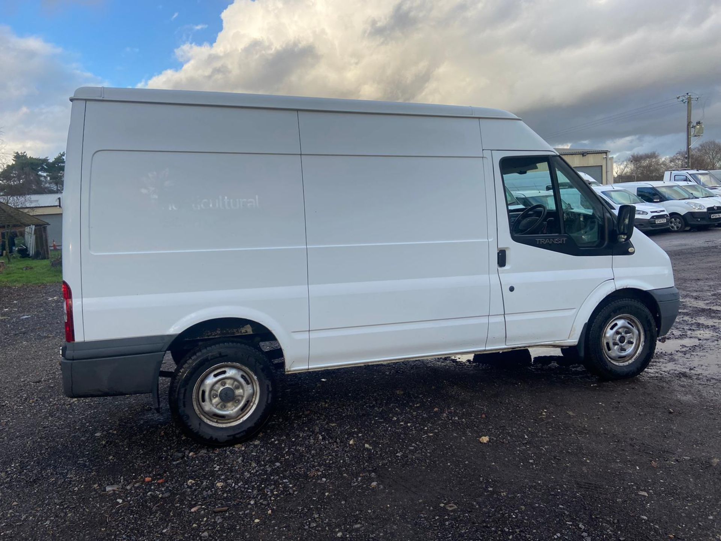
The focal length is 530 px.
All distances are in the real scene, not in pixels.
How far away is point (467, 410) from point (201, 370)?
225cm

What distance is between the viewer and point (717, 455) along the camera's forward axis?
365 cm

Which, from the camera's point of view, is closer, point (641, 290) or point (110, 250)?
point (110, 250)

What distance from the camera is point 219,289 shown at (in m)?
3.92

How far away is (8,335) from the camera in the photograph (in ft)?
28.2

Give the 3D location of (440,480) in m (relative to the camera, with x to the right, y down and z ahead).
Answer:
(0.52, 1.38, 3.46)

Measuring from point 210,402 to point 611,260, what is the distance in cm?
378

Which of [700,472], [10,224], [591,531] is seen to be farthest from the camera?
[10,224]

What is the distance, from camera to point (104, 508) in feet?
10.8

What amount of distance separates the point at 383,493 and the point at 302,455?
784 millimetres

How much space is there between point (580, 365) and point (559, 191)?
2.17 metres

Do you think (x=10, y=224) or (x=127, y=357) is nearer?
(x=127, y=357)

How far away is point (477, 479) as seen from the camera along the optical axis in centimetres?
344

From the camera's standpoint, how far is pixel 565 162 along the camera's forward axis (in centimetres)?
482

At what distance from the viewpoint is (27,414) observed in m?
4.93

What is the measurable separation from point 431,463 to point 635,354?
268 cm

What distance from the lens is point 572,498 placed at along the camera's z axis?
3.20m

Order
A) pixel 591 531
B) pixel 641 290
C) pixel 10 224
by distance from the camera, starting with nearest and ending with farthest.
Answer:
pixel 591 531, pixel 641 290, pixel 10 224

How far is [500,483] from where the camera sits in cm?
339

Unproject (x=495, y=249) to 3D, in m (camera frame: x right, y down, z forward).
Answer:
(1.17, -0.18, 4.55)

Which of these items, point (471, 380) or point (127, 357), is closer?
point (127, 357)

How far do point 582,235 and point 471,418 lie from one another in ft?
6.53

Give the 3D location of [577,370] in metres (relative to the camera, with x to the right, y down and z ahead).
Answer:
(2.33, 1.07, 5.69)
